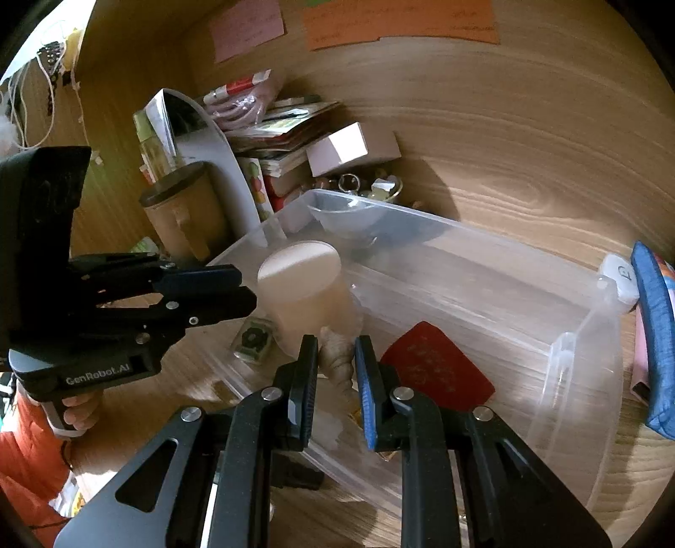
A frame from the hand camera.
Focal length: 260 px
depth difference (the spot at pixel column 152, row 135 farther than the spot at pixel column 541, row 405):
4.6 in
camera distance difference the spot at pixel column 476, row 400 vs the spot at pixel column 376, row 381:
1.9 in
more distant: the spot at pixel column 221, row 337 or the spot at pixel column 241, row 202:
the spot at pixel column 241, row 202
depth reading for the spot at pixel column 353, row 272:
9.7 in
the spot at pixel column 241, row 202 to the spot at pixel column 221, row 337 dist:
5.9 in
